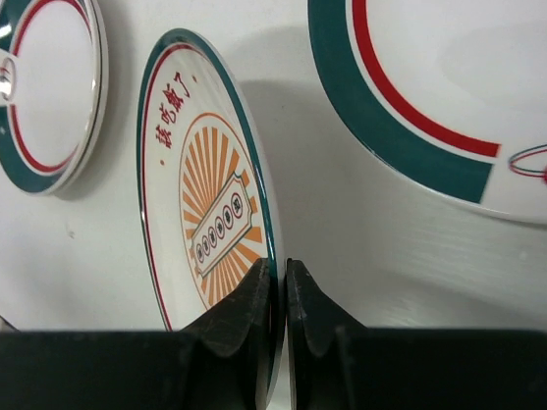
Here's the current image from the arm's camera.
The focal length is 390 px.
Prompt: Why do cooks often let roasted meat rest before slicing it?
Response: Resting helps the meat hold on to its juices, so less runs out when it is cut.

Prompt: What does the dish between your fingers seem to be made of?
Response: It seems to be made of glossy ceramic or a hard plastic such as melamine.

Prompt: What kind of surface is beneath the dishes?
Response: A plain white surface

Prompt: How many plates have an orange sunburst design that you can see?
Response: I can see one plate with an orange sunburst design.

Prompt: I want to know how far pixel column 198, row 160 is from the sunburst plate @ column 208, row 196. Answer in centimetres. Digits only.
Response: 2.1

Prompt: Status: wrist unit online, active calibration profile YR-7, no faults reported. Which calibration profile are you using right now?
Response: I'm using calibration profile YR-7.

